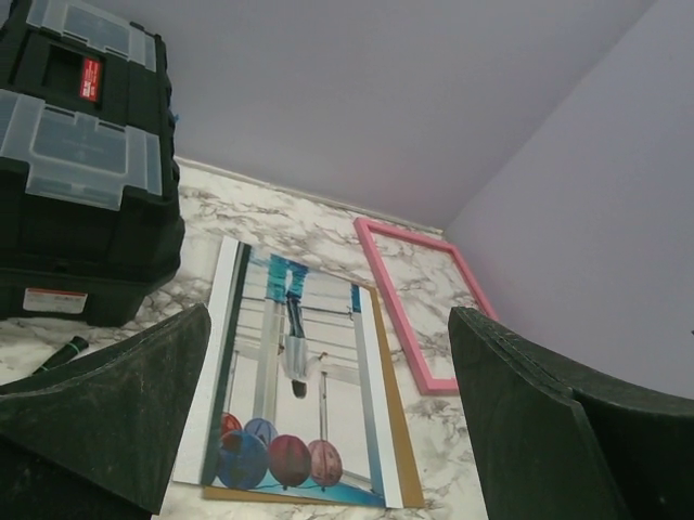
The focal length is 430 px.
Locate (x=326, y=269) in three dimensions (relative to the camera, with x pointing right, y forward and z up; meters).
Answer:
(-0.044, 0.822, -0.008)

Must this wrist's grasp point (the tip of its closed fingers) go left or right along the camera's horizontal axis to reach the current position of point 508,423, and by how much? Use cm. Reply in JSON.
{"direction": "right", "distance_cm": 4.2}

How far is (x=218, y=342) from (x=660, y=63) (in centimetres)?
98.2

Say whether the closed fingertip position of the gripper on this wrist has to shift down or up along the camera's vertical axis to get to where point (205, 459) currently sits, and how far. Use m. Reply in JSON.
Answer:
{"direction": "down", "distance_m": 0.199}

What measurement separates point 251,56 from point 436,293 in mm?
619

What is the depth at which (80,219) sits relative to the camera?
0.379m

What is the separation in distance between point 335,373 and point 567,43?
0.819m

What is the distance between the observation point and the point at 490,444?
0.108m

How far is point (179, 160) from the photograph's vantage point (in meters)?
0.804

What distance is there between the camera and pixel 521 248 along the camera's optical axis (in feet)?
3.404

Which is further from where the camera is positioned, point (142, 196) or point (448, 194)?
point (448, 194)

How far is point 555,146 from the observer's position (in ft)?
3.280

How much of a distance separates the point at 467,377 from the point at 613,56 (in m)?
1.067

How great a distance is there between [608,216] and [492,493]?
942 mm

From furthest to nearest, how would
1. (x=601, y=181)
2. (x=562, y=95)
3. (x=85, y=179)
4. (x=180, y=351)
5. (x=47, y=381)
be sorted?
(x=562, y=95)
(x=601, y=181)
(x=85, y=179)
(x=180, y=351)
(x=47, y=381)

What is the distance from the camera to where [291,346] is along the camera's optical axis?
64.1 cm

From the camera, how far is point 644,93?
85.6cm

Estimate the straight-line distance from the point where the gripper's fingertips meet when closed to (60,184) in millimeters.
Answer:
329

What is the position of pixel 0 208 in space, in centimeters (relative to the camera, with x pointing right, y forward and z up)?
(-29.2, 35.1, 4.7)

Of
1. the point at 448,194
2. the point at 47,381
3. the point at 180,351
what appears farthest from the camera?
the point at 448,194

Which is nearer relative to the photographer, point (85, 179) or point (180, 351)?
point (180, 351)

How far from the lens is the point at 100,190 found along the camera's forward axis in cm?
37.3

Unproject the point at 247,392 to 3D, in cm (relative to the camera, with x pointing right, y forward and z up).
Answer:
(-13.3, 55.4, -16.7)

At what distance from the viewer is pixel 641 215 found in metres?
0.835

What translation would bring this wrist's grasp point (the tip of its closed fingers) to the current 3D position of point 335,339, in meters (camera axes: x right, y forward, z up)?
(-0.017, 0.553, -0.104)

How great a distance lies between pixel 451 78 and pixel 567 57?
27.2cm

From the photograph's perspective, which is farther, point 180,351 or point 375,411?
point 375,411
